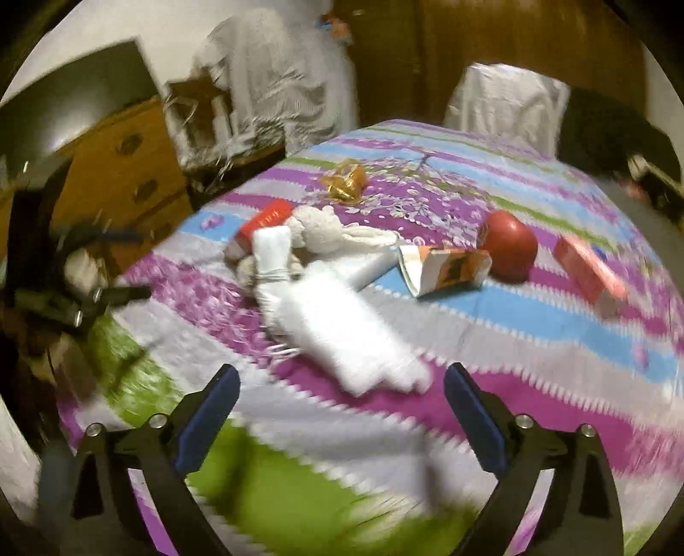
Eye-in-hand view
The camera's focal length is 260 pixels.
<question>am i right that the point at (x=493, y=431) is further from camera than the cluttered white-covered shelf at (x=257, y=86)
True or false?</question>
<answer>False.</answer>
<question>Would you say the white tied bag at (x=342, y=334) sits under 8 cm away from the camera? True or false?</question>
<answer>False.</answer>
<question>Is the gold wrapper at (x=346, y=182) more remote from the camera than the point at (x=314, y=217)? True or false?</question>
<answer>True.</answer>
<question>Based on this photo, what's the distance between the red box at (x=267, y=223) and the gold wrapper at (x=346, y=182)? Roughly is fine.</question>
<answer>0.19 m.</answer>
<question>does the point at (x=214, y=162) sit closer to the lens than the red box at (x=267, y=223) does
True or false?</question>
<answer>False.</answer>
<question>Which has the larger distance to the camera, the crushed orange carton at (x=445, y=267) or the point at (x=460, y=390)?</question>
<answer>The crushed orange carton at (x=445, y=267).</answer>
